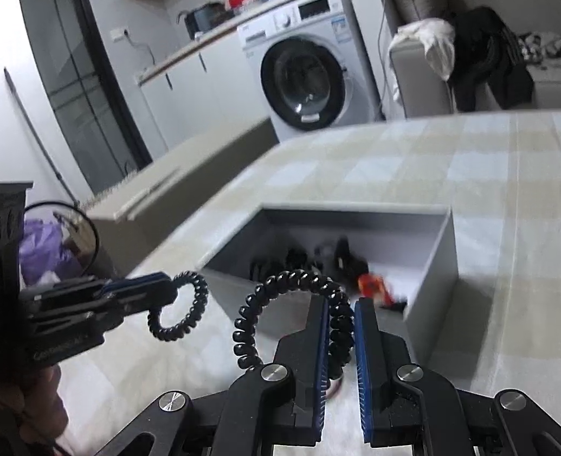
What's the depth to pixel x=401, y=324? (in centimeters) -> Approx. 15.3 centimeters
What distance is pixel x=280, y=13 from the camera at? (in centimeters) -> Approx. 130.9 centimeters
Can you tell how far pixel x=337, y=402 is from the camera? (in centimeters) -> Approx. 19.3 centimeters
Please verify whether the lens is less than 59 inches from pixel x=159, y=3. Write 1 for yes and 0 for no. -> 0
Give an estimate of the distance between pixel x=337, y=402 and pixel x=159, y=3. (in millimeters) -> Approx. 3030 millimeters
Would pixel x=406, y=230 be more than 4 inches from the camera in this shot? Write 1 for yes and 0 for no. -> 1
